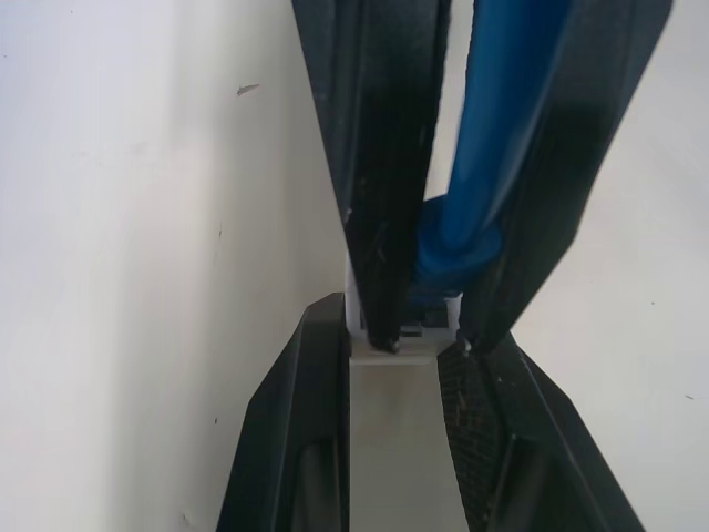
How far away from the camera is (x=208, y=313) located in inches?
4.59

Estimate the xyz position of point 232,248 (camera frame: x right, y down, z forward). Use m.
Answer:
(-0.034, -0.005, 0.122)

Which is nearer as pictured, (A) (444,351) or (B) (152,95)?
(A) (444,351)

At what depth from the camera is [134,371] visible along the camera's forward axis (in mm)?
113

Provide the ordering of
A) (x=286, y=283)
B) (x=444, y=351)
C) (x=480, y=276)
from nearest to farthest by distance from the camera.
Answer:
(x=480, y=276) → (x=444, y=351) → (x=286, y=283)

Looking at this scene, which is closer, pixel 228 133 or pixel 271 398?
pixel 271 398

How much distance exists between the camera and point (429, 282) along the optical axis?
2.55 inches

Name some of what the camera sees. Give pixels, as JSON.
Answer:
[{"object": "white coupler", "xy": [400, 409]}]

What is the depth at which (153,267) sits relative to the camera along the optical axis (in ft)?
0.40

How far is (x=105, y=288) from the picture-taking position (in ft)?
0.40

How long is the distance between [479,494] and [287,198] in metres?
0.09

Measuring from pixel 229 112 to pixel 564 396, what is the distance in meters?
0.12

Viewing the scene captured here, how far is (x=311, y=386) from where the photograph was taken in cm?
6.6

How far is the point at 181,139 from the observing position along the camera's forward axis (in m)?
0.14

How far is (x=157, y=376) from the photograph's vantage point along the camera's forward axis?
0.368ft

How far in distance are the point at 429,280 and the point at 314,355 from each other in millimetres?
22

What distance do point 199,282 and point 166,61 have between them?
0.08 meters

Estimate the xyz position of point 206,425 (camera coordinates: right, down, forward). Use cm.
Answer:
(-3.7, 3.9, 10.8)
